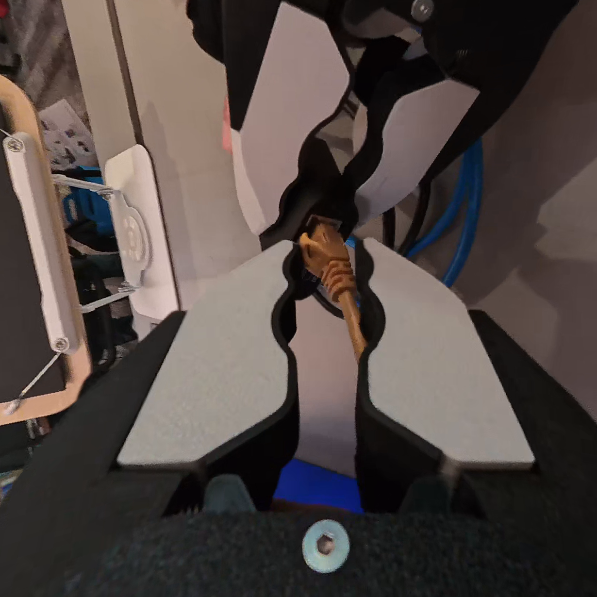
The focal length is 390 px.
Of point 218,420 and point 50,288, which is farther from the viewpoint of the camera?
point 50,288

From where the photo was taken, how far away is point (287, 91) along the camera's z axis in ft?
0.377

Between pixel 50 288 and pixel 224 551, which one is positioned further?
pixel 50 288

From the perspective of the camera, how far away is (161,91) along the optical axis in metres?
0.419

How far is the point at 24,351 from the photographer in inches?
16.26

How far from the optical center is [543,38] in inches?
4.08

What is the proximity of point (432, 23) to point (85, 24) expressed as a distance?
608 mm

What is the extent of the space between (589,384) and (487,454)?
0.157 m

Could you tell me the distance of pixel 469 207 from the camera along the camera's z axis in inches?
7.17

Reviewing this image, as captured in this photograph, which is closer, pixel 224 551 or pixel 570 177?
pixel 224 551

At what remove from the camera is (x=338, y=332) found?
0.985 feet

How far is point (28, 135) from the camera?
1.268ft

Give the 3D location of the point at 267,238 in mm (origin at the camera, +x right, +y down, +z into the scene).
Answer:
(-12, -27, 168)

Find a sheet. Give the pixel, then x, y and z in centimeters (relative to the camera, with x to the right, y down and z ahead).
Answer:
(66,136), at (-119.1, -86.4, 212.2)

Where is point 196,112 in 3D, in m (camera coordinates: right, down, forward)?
(-0.094, -0.181, 0.375)

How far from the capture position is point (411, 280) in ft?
0.336

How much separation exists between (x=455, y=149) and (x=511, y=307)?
99 millimetres

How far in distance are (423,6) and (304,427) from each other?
33.4 centimetres
